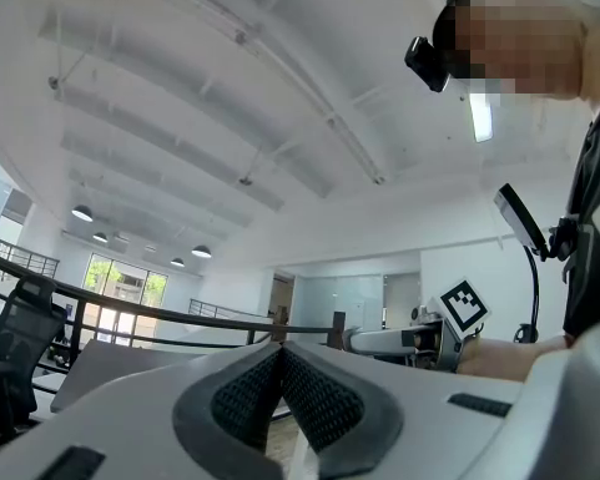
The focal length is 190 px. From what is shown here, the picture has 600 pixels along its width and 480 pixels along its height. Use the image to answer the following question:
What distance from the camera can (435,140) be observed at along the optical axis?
2.31 m

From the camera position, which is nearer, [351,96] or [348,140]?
[351,96]

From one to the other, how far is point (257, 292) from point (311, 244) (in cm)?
208.0

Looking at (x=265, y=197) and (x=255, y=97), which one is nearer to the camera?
(x=255, y=97)

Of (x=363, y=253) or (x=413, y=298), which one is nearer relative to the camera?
(x=363, y=253)

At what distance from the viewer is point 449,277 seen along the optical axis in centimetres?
216.7

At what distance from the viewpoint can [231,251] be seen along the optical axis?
19.390ft

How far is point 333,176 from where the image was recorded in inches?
141.85

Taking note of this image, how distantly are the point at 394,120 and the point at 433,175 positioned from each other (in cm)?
115.1

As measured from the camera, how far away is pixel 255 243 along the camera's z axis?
5.24 meters

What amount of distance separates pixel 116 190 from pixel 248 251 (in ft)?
14.95

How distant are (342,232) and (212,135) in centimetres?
298.9

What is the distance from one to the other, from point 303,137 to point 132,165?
4.34 metres

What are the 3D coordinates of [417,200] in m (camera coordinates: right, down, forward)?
(1.883, -0.648, 2.788)

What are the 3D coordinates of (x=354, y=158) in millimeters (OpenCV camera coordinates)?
(855, -1251, 2773)

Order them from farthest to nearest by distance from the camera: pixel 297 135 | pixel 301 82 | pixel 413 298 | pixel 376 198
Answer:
1. pixel 413 298
2. pixel 376 198
3. pixel 297 135
4. pixel 301 82

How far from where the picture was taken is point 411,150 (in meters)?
2.57

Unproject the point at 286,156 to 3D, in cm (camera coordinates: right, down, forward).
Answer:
(-22.8, -149.5, 321.8)

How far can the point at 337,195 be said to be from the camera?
3.89 meters

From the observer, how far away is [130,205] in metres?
4.50

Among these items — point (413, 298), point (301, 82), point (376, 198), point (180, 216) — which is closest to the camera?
point (301, 82)

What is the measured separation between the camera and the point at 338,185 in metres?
3.82

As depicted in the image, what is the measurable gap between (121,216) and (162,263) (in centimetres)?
241.4
